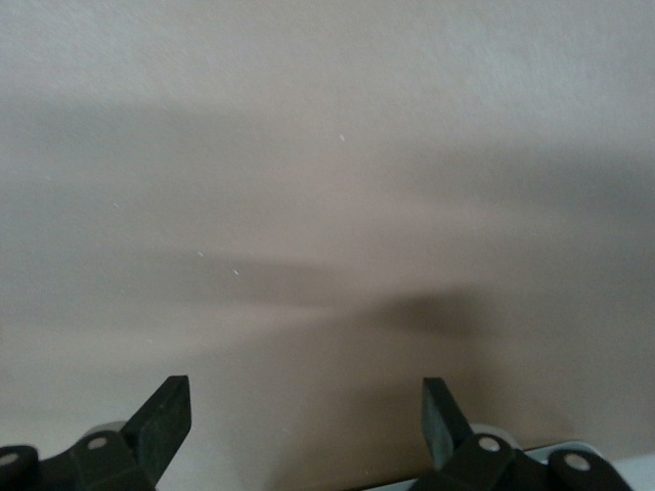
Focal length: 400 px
* **pixel <121, 114> or pixel <520, 344> farther away:** pixel <520, 344>
* **pixel <87, 402> or pixel <504, 220> farther away:** pixel <87, 402>
* **pixel <135, 325> or pixel <598, 190> farther away:** pixel <135, 325>
* **depth of pixel <368, 306> (m):** 0.27
* **pixel <504, 220> distance from pixel <520, 344> (m):** 0.09
